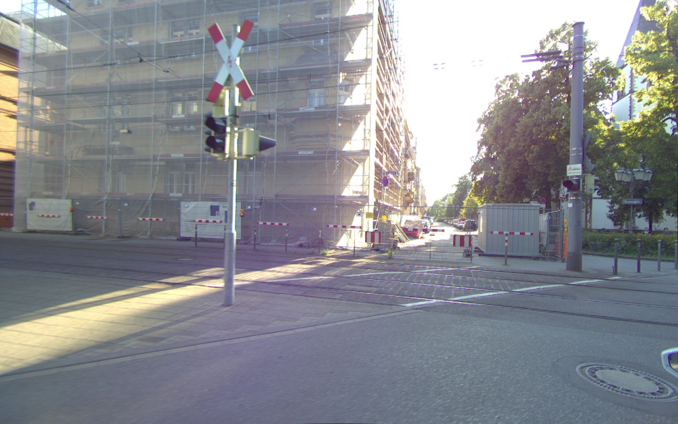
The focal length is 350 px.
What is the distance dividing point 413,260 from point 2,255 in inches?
485

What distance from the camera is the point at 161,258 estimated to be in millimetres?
10273

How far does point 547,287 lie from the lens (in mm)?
7466

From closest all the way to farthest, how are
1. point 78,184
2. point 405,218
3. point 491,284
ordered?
point 491,284 < point 78,184 < point 405,218

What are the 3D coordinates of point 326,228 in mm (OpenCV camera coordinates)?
(-694, 629, 15854)

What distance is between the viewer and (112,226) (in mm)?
21107

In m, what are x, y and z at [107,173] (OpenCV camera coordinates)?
(-13.01, -2.19, 19.32)

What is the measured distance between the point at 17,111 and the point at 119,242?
13099 mm

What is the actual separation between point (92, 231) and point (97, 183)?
418cm

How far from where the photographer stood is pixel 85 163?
21.8 metres

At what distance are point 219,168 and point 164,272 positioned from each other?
12.4 metres

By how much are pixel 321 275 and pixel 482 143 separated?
47.2 meters

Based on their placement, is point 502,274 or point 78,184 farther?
point 78,184

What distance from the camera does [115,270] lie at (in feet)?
26.6

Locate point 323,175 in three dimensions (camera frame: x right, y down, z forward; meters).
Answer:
(-0.92, -1.93, 17.89)

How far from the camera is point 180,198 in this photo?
20.3 metres

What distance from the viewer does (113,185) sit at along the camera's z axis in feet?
70.6

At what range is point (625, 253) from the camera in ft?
53.9

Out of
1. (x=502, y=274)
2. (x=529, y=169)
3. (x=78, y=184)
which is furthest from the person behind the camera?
(x=529, y=169)

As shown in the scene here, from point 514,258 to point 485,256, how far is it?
3.28 feet

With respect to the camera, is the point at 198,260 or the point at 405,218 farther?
the point at 405,218

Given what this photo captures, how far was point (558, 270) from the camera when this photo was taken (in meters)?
10.2

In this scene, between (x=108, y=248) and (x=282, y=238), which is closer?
(x=108, y=248)
